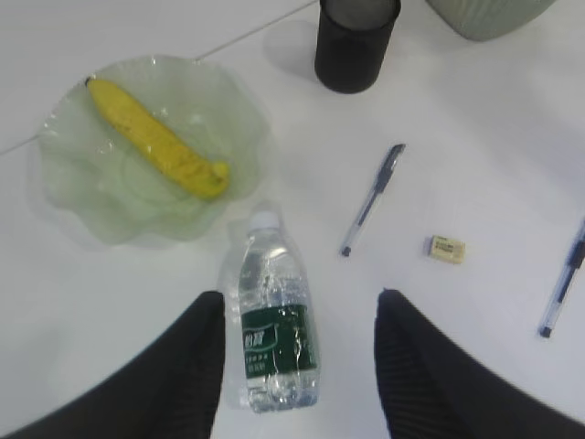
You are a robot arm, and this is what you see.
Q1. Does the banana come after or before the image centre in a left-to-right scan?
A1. Before.

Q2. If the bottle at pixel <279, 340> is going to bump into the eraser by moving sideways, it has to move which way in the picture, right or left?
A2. Right.

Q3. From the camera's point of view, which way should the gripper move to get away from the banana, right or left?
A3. Right.

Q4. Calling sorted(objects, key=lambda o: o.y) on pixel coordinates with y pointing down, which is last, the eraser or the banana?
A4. The eraser.

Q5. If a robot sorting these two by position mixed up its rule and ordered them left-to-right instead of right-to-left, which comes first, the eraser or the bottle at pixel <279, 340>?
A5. The bottle.

